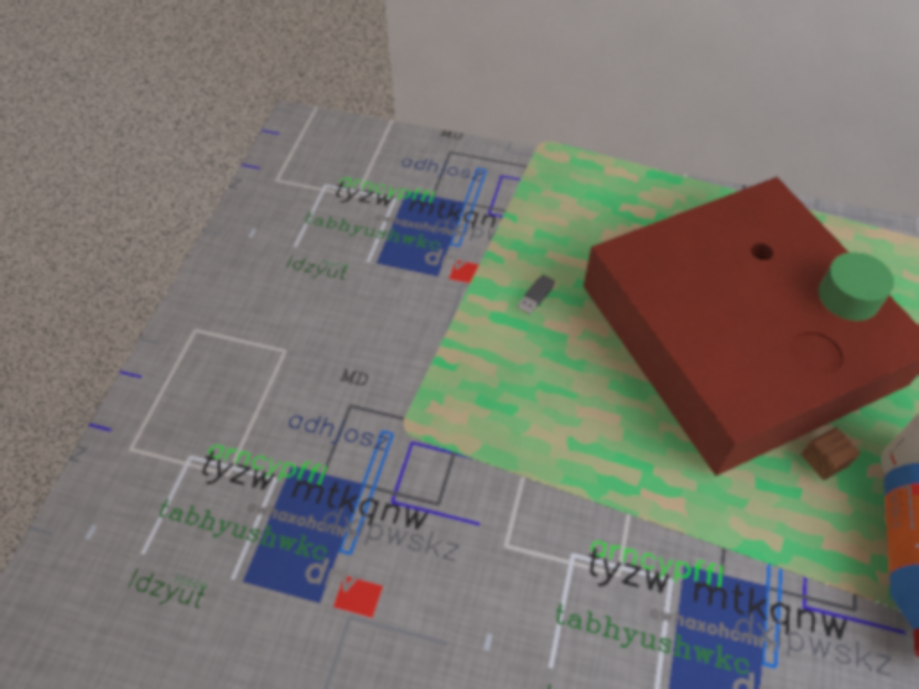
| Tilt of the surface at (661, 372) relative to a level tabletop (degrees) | 90 |
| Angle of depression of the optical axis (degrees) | 56 |
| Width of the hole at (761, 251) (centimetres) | 1.7 |
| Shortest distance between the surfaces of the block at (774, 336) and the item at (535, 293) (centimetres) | 2.3 |
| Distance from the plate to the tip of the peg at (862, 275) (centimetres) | 2.5 |
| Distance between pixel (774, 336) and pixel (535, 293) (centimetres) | 18.4 |
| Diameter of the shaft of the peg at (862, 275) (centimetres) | 4.4 |
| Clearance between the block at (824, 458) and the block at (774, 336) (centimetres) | 1.0 |
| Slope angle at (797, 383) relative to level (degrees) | 1 |
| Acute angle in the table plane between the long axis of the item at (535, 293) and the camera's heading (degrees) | 35 |
